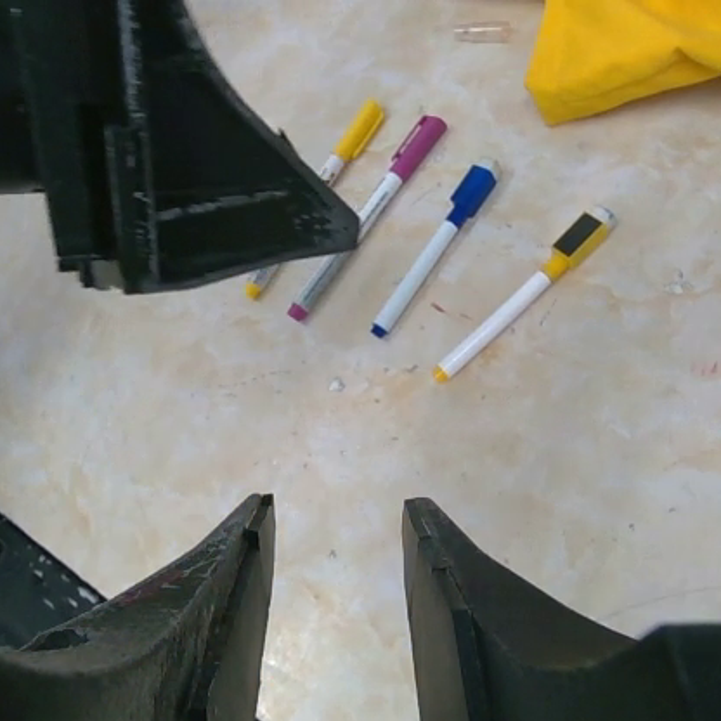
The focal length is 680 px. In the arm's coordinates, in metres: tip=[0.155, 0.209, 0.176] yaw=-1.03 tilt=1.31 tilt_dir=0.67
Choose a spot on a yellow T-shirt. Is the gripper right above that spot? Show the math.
Yellow T-shirt: pixel (605, 52)
Going straight down, the gripper lands at: (513, 610)
Offset right in the image: about 0.077 m
Offset up in the image: about 0.247 m
Image right, in the arm's axes = (cos(yaw), sin(yaw)) = (cos(-1.03), sin(-1.03)) = (0.515, -0.857)
Image up, in the arm's axes = (-sin(yaw), cos(yaw)) = (0.857, 0.515)
Move = offset right * image right + offset up * image up = 0.077 * (0.515, -0.857) + 0.247 * (0.857, 0.515) = (0.251, 0.061) m
Goal = tip + move = (0.155, 0.209) + (0.251, 0.061) = (0.406, 0.270) m
Distance to move = sqrt(0.251^2 + 0.061^2) = 0.258 m
Lined up (within 0.02 m)? 0.258 >= 0.02, so no
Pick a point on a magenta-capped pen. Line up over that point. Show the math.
Magenta-capped pen: pixel (432, 129)
Going straight down, the gripper lands at: (513, 610)
Offset right in the image: about -0.017 m
Offset up in the image: about 0.262 m
Image right, in the arm's axes = (cos(yaw), sin(yaw)) = (cos(-1.03), sin(-1.03)) = (0.515, -0.857)
Image up, in the arm's axes = (-sin(yaw), cos(yaw)) = (0.857, 0.515)
Move = offset right * image right + offset up * image up = -0.017 * (0.515, -0.857) + 0.262 * (0.857, 0.515) = (0.216, 0.149) m
Goal = tip + move = (0.155, 0.209) + (0.216, 0.149) = (0.371, 0.358) m
Distance to move = sqrt(0.216^2 + 0.149^2) = 0.262 m
Already lined up (within 0.02 m)? 0.262 >= 0.02, so no
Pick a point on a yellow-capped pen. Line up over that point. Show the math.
Yellow-capped pen: pixel (363, 129)
Going straight down, the gripper lands at: (513, 610)
Offset right in the image: about -0.060 m
Offset up in the image: about 0.281 m
Image right, in the arm's axes = (cos(yaw), sin(yaw)) = (cos(-1.03), sin(-1.03)) = (0.515, -0.857)
Image up, in the arm's axes = (-sin(yaw), cos(yaw)) = (0.857, 0.515)
Move = offset right * image right + offset up * image up = -0.060 * (0.515, -0.857) + 0.281 * (0.857, 0.515) = (0.210, 0.196) m
Goal = tip + move = (0.155, 0.209) + (0.210, 0.196) = (0.365, 0.405) m
Distance to move = sqrt(0.210^2 + 0.196^2) = 0.287 m
Already lined up (within 0.02 m)? 0.287 >= 0.02, so no
